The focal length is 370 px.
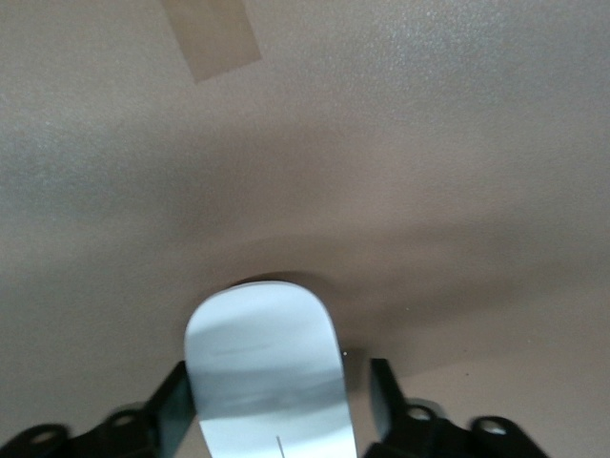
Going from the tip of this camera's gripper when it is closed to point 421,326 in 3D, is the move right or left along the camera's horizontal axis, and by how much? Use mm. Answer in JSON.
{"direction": "right", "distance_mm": 56}

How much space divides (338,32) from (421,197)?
0.061m

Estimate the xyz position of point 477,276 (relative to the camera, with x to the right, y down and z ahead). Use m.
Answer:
(0.066, 0.017, 0.143)

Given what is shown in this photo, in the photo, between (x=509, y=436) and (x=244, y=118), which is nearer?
(x=509, y=436)

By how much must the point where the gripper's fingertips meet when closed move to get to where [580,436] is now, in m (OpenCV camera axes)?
(0.138, 0.032, 0.007)

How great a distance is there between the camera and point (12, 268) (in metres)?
0.133

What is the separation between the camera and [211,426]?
14.0 centimetres

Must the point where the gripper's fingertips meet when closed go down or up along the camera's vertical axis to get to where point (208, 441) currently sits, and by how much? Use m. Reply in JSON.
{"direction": "down", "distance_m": 0.019}

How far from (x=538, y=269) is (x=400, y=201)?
2.50 inches

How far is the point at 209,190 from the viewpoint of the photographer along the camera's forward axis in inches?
5.02

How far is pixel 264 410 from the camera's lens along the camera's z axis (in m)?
0.138

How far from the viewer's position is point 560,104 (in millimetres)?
124

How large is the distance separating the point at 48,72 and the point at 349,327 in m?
0.135

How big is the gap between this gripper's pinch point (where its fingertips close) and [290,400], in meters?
0.028

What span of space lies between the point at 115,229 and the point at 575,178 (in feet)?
0.544

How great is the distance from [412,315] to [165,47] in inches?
5.07

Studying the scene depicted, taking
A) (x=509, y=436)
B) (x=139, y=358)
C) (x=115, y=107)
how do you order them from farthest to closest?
(x=139, y=358)
(x=115, y=107)
(x=509, y=436)

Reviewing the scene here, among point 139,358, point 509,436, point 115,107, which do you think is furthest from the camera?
point 139,358

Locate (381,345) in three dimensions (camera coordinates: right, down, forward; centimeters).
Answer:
(3.0, 4.6, 15.1)

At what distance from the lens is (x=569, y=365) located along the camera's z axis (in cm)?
15.9

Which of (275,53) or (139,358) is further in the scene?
(139,358)

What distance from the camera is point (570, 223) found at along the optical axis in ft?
0.453

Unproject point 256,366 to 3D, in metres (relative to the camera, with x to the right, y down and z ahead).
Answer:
(-0.018, 0.048, 0.133)

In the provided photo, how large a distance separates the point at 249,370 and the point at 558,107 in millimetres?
141

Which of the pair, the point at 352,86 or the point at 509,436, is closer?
the point at 509,436

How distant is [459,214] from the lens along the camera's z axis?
135 millimetres

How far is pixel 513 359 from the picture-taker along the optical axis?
0.156m
